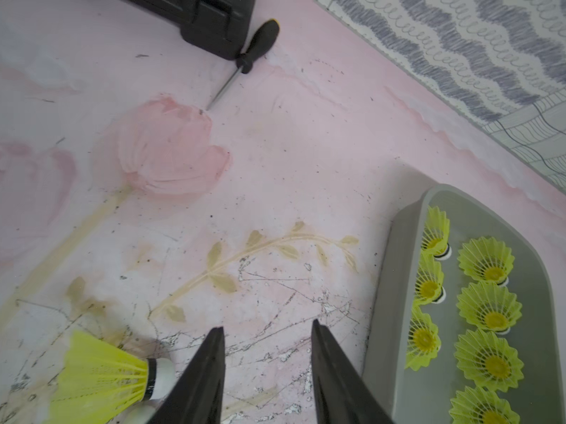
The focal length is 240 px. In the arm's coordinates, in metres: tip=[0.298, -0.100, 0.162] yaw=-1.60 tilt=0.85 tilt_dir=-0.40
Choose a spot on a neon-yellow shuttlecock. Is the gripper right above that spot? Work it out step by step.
Neon-yellow shuttlecock: at (489, 363)
Going straight down, the gripper lands at: (208, 310)
Error right in the image ≈ 0.352 m
Error up in the image ≈ -0.068 m
Image right, in the arm's axes = (cos(yaw), sin(yaw)) = (cos(-1.60), sin(-1.60)) = (-0.029, -1.000)
Image up, in the arm's axes = (-sin(yaw), cos(yaw)) = (1.000, -0.029)
Move = error right · image right + error up · image up = 0.352 · (-0.029, -1.000) + (-0.068) · (1.000, -0.029) = (-0.078, -0.350) m
Goal = tip + move = (0.298, -0.100) + (-0.078, -0.350) = (0.220, -0.450) m
Distance to move = √((-0.078)² + (-0.350)²) = 0.359 m
Lined up (within 0.02 m)? 0.359 ≥ 0.02, so no
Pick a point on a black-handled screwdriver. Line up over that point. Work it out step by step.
Black-handled screwdriver: at (265, 36)
Going straight down, the gripper lands at: (208, 310)
Error right in the image ≈ 0.043 m
Error up in the image ≈ 0.306 m
Image right, in the arm's axes = (cos(yaw), sin(yaw)) = (cos(-1.60), sin(-1.60)) = (-0.029, -1.000)
Image up, in the arm's axes = (-sin(yaw), cos(yaw)) = (1.000, -0.029)
Move = error right · image right + error up · image up = 0.043 · (-0.029, -1.000) + 0.306 · (1.000, -0.029) = (0.305, -0.052) m
Goal = tip + move = (0.298, -0.100) + (0.305, -0.052) = (0.603, -0.152) m
Distance to move = √(0.305² + (-0.052)²) = 0.309 m
Lined up before the move (within 0.02 m)? 0.309 ≥ 0.02, so no
